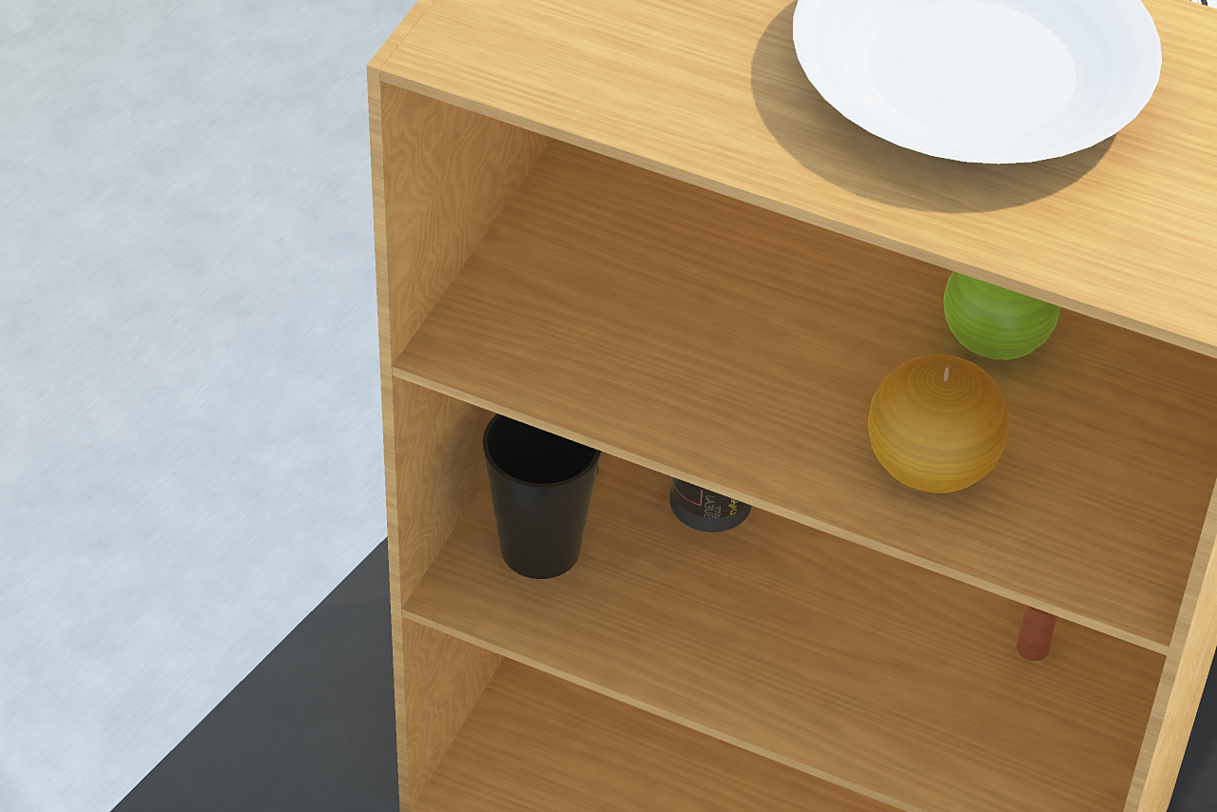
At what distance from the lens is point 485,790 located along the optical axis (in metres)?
2.059

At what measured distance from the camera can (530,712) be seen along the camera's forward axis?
2107mm

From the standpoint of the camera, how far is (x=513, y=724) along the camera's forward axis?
2100mm

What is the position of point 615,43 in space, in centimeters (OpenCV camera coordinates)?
(0.4, -19.6, 155.4)

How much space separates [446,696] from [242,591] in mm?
1228

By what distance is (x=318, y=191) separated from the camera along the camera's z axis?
3.670 m

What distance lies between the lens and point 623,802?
2.056 meters

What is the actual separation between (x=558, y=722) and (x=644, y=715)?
63mm

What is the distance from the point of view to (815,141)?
1.506 m

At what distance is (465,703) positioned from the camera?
208.6 cm

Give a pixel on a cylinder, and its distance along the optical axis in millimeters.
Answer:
(1035, 633), 1841 millimeters

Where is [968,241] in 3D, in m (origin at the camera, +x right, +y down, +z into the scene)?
(0.182, -0.083, 1.458)

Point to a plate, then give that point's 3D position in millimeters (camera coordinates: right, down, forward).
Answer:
[982, 71], at (200, -179, 1541)

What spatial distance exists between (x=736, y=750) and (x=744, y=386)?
18.41 inches

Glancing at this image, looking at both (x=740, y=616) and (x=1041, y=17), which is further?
(x=740, y=616)

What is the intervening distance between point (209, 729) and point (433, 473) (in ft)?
1.203

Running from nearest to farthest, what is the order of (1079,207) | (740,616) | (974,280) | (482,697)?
(1079,207) < (974,280) < (740,616) < (482,697)

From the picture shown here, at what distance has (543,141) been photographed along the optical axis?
5.994ft
